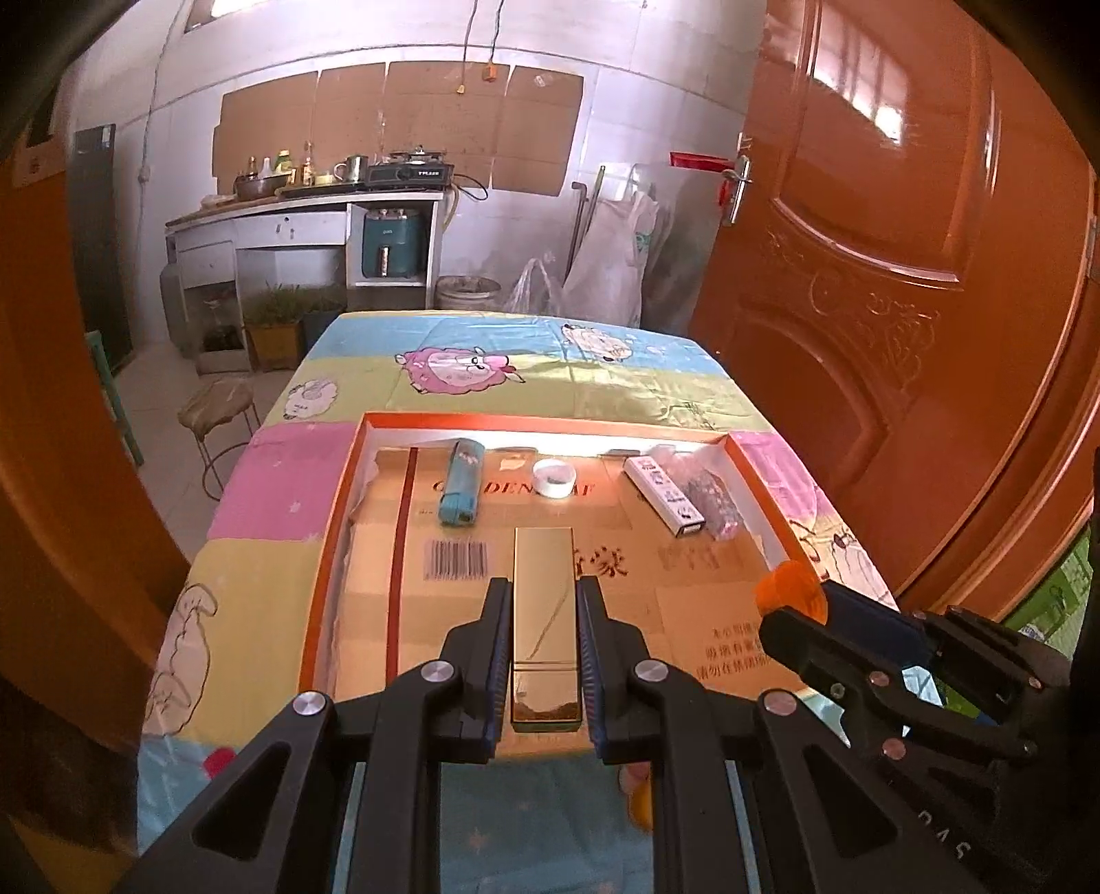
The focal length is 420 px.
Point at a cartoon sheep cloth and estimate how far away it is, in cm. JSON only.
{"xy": [437, 371], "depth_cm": 41.1}
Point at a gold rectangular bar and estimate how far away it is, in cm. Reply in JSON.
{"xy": [544, 584], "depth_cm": 11.6}
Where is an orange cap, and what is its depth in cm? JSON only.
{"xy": [792, 584], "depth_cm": 13.3}
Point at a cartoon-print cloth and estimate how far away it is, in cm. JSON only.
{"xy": [231, 656], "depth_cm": 16.3}
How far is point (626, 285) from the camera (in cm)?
129.6
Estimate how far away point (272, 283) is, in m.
1.45
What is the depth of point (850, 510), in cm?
56.5
